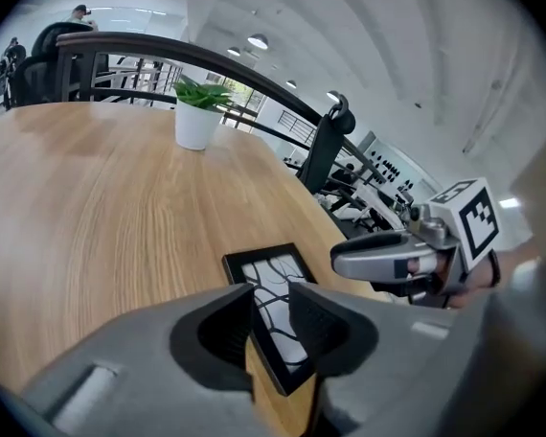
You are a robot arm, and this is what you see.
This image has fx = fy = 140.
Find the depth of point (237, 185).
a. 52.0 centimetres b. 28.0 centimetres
b.
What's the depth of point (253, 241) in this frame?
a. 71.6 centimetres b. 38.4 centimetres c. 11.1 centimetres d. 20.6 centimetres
d.
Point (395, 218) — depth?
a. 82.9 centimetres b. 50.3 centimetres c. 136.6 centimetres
c.
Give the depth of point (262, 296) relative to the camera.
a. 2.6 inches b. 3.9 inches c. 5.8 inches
c.
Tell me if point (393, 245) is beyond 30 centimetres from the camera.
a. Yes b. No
b.
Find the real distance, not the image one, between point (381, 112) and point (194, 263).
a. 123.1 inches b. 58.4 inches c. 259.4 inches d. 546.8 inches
c.
